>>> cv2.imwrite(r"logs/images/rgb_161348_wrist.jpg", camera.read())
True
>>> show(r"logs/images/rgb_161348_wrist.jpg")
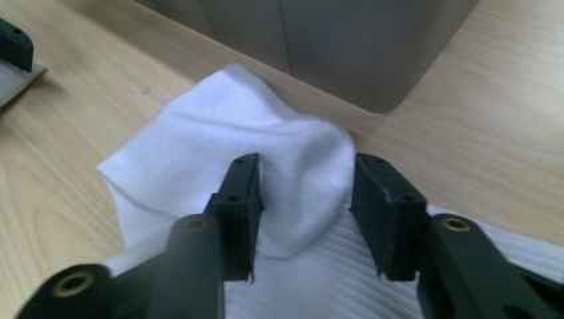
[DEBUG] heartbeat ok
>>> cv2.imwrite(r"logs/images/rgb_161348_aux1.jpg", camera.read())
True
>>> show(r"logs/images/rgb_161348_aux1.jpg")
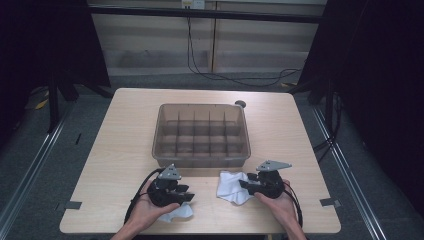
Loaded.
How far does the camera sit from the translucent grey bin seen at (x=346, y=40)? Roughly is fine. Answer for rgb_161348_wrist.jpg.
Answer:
0.11 meters.
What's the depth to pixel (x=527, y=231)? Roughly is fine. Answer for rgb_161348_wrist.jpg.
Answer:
0.11 meters.
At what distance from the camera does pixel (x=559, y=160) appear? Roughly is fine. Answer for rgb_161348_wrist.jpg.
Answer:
0.12 meters.
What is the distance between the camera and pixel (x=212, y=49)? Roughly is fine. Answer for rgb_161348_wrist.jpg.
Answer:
0.18 meters.
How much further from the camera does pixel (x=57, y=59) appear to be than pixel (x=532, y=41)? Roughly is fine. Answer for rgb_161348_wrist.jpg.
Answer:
0.05 meters.
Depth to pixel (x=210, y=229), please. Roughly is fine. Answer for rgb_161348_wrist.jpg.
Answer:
0.06 meters.
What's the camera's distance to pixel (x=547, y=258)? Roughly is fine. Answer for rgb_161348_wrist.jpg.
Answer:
0.09 meters.
